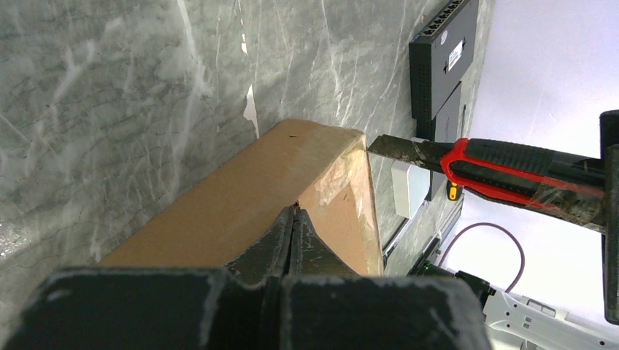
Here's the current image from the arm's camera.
Q: Distance between the surface at (87, 141) and the surface at (50, 87) please
Reply in plain English.
A: distance from the surface at (87, 141) to the surface at (50, 87) is roughly 2.4 centimetres
Q: Give the depth of the surface at (290, 162) relative to the camera. Reply in plain English.
A: The distance from the camera to the surface at (290, 162) comes out to 18.1 centimetres.
Q: How much distance separates the camera from the surface at (87, 141)? Reply in plain English.
A: The picture puts the surface at (87, 141) at a depth of 13.4 centimetres.
Q: closer one? the surface at (475, 85) / the surface at (116, 204)
Reply in plain English.
A: Measured from the camera, the closer of the surface at (475, 85) and the surface at (116, 204) is the surface at (116, 204).
Q: Give an estimate of the distance between the surface at (475, 85) and the surface at (290, 162). Reply in plain English.
A: The 3D distance between the surface at (475, 85) and the surface at (290, 162) comes to 59.0 centimetres.
Q: What's the depth of the surface at (553, 169) in this frame? Reply in plain English.
A: The depth of the surface at (553, 169) is 14.3 centimetres.
